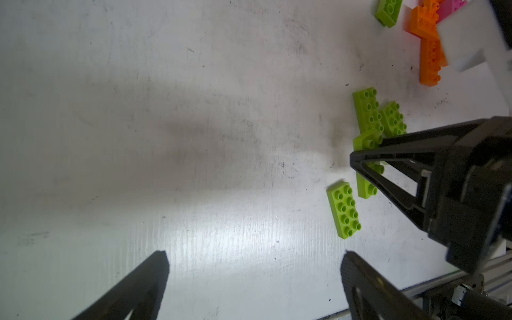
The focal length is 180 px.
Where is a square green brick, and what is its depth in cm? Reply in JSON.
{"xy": [365, 101], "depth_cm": 24.3}
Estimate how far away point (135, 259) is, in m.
0.156
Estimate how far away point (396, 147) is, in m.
0.164
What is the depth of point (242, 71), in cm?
19.0
